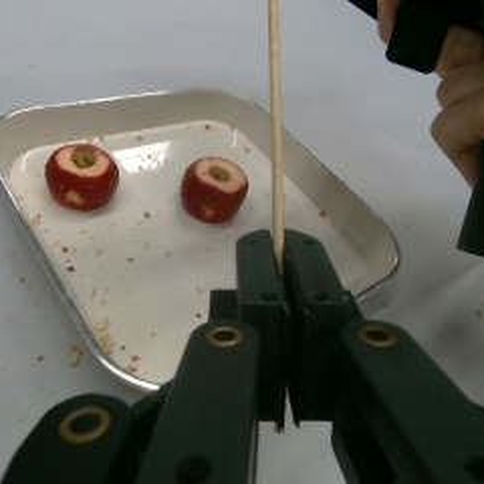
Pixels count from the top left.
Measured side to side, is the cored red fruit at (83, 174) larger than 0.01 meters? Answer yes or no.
Yes

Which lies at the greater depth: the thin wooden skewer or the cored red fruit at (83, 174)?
cored red fruit

